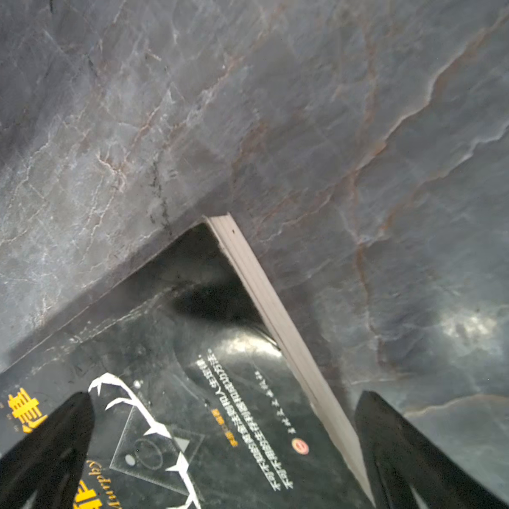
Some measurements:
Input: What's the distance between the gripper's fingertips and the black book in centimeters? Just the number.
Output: 2.7
